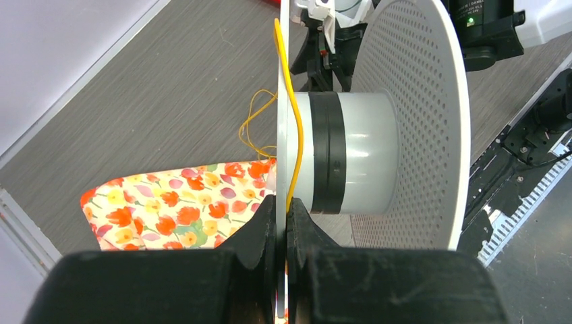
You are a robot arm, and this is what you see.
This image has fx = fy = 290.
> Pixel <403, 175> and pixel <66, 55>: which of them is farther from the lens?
Looks like pixel <66, 55>.
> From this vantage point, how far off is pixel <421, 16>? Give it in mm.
Pixel <421, 16> sits about 125 millimetres away.
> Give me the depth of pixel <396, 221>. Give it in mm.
Roughly 147 millimetres from the viewpoint.
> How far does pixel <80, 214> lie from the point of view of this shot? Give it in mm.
Somewhere near 582 millimetres.
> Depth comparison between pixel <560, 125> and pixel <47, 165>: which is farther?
I'd go with pixel <47, 165>.
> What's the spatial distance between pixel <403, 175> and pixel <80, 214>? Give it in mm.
Around 652 millimetres.
